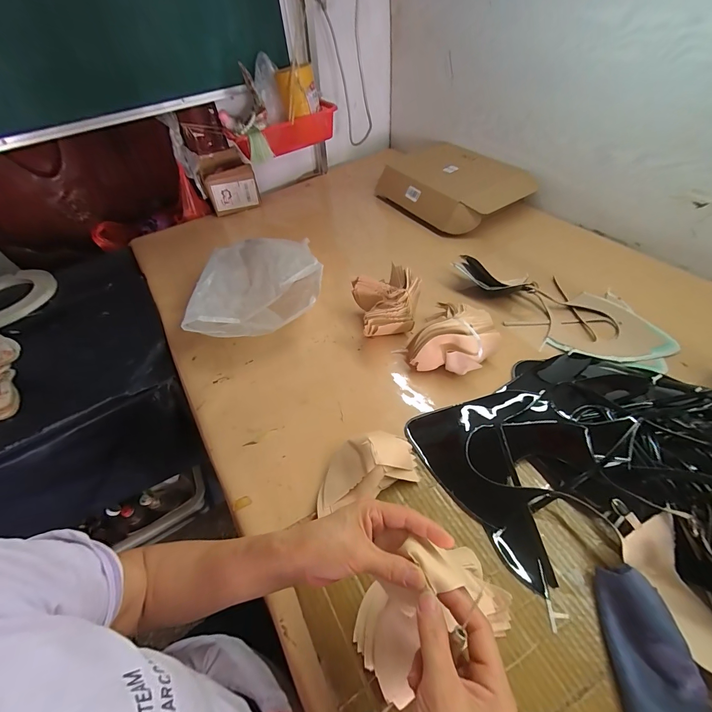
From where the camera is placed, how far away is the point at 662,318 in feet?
2.169

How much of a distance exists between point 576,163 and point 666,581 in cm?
85.0

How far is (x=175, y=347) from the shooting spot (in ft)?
2.249

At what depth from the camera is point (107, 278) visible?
0.905 metres

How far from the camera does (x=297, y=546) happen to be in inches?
11.25

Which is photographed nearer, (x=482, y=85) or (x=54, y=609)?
(x=54, y=609)

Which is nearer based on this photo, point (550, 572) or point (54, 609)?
point (54, 609)

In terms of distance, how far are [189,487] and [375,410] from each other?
3.069ft

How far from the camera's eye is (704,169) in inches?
25.08

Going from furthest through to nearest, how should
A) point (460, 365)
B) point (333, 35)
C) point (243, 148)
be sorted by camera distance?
1. point (333, 35)
2. point (243, 148)
3. point (460, 365)

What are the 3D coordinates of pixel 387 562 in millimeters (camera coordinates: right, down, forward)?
(27, 175, 275)

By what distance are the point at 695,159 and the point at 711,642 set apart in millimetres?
804

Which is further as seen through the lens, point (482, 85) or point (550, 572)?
point (482, 85)

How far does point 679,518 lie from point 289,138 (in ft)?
3.636

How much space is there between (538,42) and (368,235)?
1.895ft

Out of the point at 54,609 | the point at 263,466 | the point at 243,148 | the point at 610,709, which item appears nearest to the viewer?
the point at 54,609

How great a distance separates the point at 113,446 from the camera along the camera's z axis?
0.722 m

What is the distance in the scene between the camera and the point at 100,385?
2.127 feet

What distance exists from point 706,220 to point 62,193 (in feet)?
5.668

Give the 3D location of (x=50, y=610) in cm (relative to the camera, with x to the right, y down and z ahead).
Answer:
(-18.6, 15.4, 19.7)

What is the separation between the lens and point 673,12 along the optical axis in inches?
23.20

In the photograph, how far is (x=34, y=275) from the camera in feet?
3.019

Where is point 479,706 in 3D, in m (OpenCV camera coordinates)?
(0.080, 0.229, 0.212)
